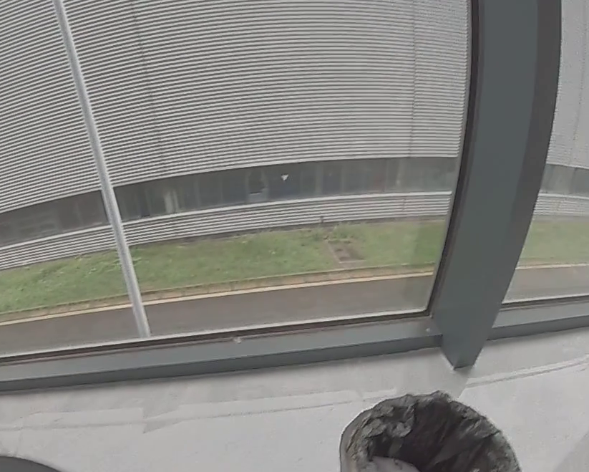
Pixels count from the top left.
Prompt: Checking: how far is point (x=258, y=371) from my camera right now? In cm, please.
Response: 84 centimetres

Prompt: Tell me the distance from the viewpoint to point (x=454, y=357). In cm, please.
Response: 90 centimetres

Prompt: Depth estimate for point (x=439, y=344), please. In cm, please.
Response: 96 centimetres

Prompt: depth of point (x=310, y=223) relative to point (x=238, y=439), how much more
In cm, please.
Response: 17 centimetres

